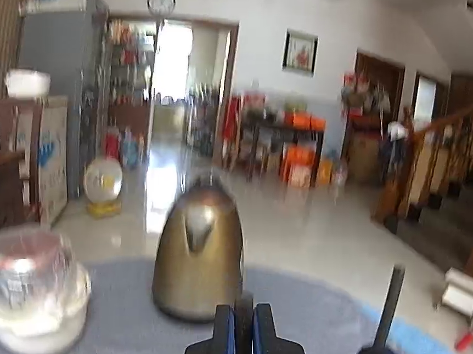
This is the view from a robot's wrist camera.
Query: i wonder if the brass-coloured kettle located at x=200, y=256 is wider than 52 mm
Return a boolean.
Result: True
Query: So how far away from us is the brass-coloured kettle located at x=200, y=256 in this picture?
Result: About 46.8 cm
